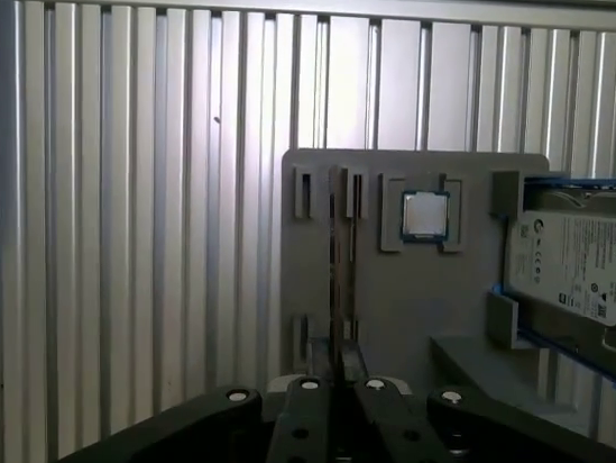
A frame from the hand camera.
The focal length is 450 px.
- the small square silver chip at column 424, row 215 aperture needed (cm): 3.2
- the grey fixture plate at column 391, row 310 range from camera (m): 0.334
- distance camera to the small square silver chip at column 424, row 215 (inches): 12.6
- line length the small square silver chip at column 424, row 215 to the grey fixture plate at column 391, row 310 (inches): 3.0
